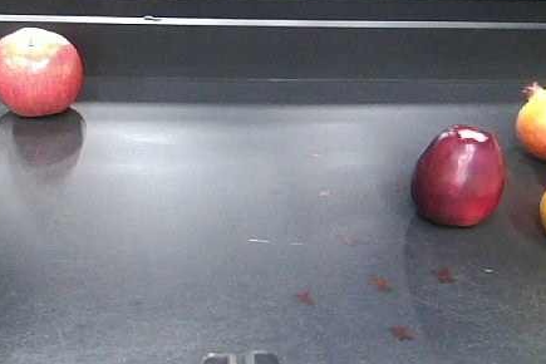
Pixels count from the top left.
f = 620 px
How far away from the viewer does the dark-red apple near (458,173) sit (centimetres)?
52.2 cm

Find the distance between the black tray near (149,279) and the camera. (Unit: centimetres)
49.2 cm

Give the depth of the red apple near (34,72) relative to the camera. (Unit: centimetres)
67.1 cm

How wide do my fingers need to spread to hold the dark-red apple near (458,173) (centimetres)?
7.5 cm

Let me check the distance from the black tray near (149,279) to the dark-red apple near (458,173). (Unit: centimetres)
27.1 cm

